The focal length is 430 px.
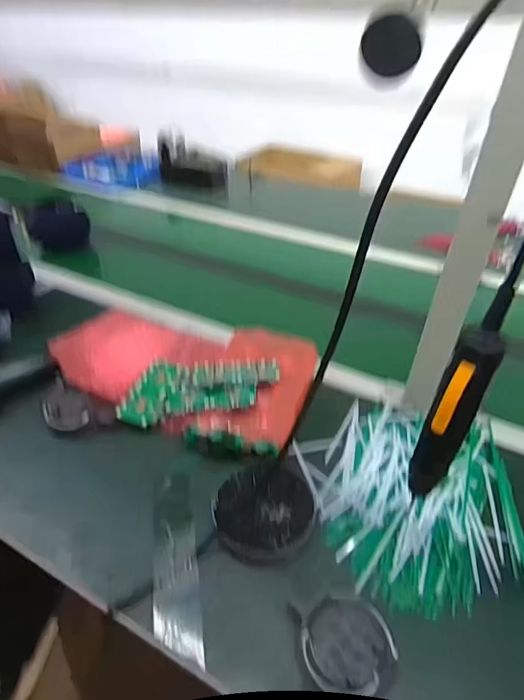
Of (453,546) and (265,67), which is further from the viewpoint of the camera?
(265,67)

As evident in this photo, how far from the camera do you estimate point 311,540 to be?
1.486ft

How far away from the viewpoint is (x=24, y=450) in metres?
0.554

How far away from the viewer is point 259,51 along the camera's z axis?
1957 millimetres

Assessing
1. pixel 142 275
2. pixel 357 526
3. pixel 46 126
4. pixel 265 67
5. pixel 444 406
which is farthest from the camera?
pixel 265 67

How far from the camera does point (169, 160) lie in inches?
50.70

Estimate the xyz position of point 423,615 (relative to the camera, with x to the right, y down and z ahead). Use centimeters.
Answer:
(15.4, 25.2, 40.6)

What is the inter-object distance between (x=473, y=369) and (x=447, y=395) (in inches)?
1.07

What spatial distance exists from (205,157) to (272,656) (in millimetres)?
1251

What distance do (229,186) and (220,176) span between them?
0.042 metres

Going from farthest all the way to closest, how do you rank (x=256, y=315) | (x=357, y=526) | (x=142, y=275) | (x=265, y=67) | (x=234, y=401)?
(x=265, y=67) > (x=256, y=315) > (x=142, y=275) > (x=234, y=401) > (x=357, y=526)

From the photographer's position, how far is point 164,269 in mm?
1055

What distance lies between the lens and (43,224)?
1004 mm

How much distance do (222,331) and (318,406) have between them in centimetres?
22.7

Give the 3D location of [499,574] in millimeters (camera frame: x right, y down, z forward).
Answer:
(243, 230, 437)

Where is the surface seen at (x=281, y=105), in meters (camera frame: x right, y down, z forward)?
(0.101, -1.240, 2.157)

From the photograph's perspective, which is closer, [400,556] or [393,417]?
[400,556]

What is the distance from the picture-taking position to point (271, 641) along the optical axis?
0.391m

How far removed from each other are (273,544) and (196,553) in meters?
0.082

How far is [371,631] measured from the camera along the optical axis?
391mm

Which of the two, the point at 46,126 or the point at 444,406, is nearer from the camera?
the point at 444,406

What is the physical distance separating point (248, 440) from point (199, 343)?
9.79 inches

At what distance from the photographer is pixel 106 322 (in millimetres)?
668
